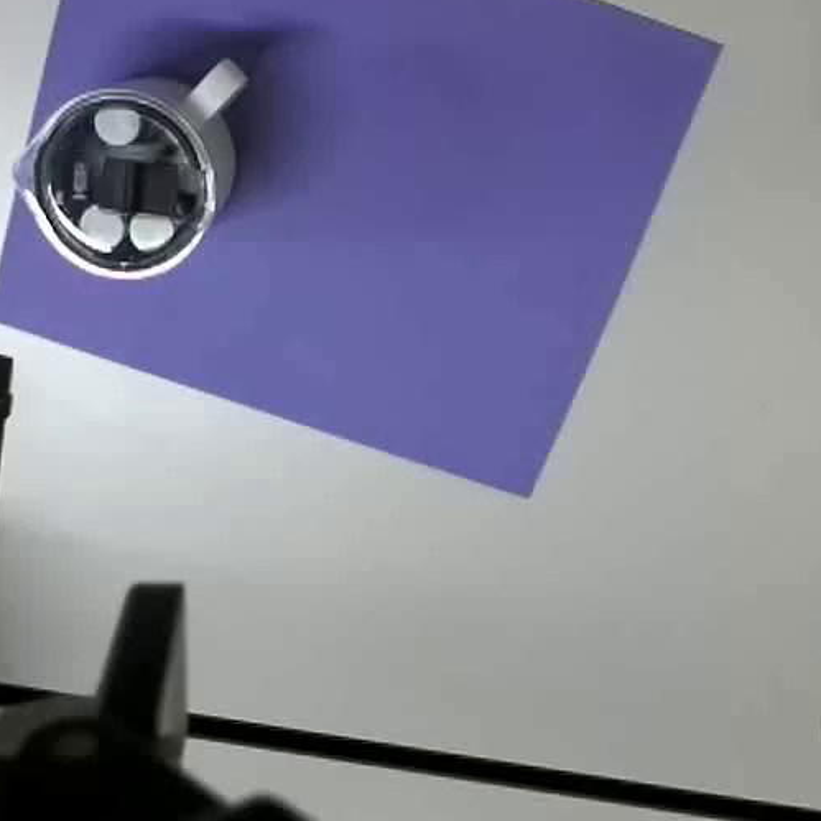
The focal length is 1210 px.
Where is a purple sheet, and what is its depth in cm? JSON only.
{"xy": [461, 115], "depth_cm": 62.4}
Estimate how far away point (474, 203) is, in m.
0.641
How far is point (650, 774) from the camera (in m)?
0.771
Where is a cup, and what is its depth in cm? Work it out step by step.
Location: (125, 168)
Edges: (28, 204), (234, 158)
Apparent size = sqrt((234 - 28)^2 + (204 - 158)^2) = 211 px
Real size ≈ 9.8 cm
Depth = focal length * real size / apparent size = 1210 * 9.8 / 211 = 56.2 cm
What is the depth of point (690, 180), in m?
0.629
